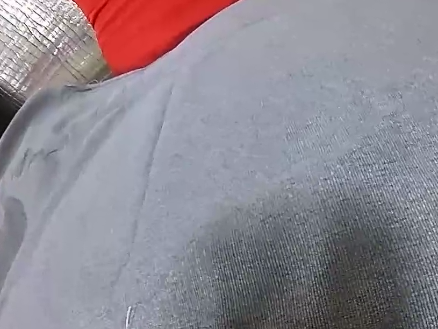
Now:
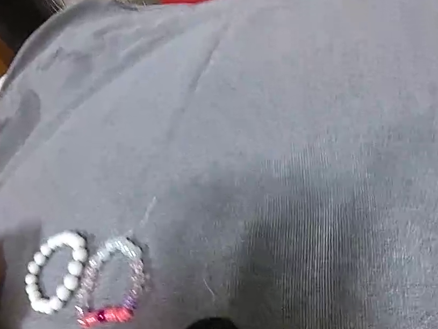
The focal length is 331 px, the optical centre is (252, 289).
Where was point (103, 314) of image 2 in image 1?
out of view
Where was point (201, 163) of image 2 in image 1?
[169, 255]
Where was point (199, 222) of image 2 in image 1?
[178, 323]
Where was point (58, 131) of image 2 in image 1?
[43, 237]
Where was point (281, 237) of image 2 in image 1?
[261, 325]
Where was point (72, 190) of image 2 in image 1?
[64, 302]
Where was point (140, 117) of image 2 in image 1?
[108, 211]
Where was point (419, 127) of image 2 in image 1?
[386, 143]
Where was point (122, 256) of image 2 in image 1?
out of view
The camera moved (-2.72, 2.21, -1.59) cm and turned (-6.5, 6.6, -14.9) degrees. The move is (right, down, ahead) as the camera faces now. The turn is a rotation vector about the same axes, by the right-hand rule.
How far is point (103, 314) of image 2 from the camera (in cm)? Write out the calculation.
Match in image 1: out of view, so can't triangulate
Depth by eye ≈ 16.8 cm
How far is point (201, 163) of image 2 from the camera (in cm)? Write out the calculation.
Match in image 1: (169, 255)
Lens distortion: too large to triangulate
Depth by eye ≈ 18.8 cm
